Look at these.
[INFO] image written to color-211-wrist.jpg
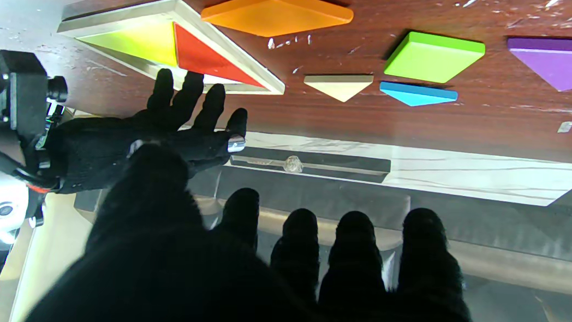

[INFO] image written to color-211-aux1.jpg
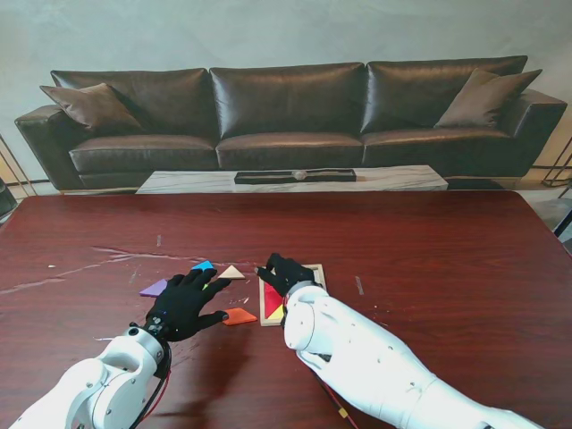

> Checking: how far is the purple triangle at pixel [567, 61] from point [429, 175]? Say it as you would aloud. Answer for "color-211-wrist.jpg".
Thirty-nine centimetres
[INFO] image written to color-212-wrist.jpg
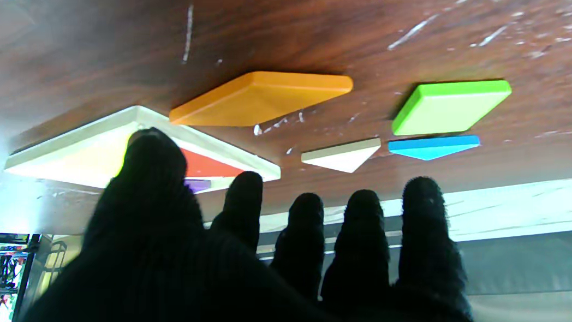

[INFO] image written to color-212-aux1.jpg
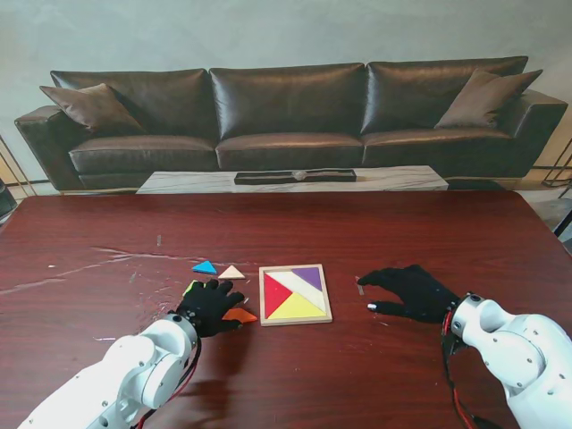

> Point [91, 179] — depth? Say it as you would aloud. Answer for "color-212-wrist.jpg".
Twenty-two centimetres
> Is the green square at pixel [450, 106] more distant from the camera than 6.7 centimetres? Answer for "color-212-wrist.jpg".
Yes
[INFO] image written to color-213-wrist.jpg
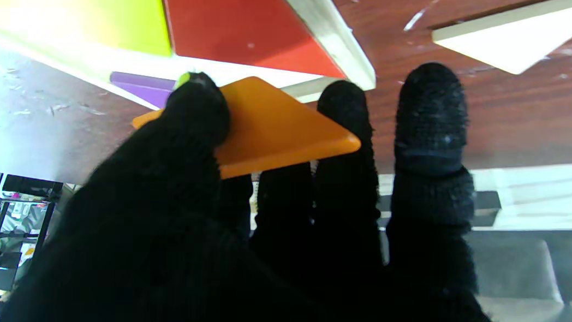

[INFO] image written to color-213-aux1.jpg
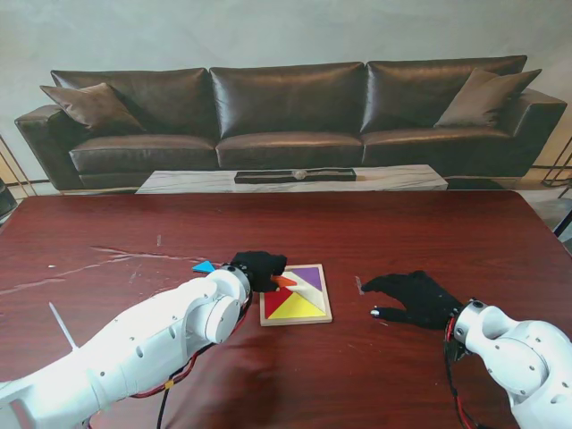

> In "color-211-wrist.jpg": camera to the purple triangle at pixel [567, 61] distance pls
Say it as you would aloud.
Eighteen centimetres
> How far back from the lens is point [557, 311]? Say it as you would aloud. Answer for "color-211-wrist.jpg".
Forty-eight centimetres
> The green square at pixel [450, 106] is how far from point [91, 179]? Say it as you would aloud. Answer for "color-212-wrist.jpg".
Twenty-five centimetres
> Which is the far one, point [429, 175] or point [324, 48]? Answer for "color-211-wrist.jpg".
Point [429, 175]
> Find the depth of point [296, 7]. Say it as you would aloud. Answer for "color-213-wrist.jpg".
Twelve centimetres
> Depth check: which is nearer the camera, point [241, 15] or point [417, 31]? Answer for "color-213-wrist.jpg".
Point [241, 15]
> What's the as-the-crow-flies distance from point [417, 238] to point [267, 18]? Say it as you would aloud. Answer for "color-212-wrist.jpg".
Ten centimetres
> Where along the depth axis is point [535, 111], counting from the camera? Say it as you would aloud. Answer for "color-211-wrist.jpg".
Twenty-eight centimetres
